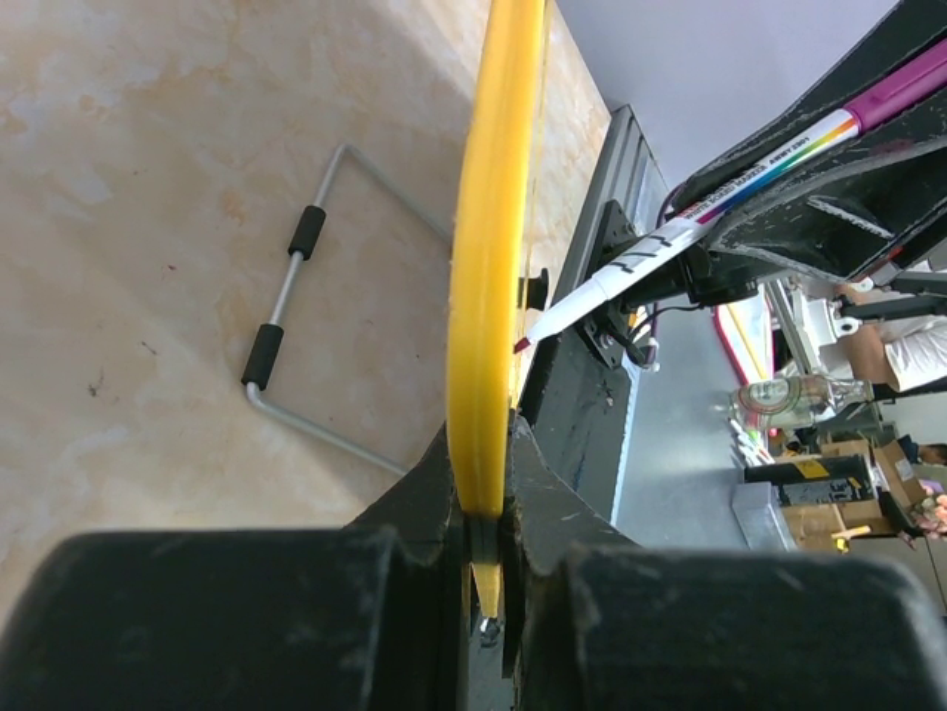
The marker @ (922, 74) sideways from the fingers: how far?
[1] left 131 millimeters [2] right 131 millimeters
[2]
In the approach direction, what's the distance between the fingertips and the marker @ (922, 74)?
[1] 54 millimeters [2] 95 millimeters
[2]
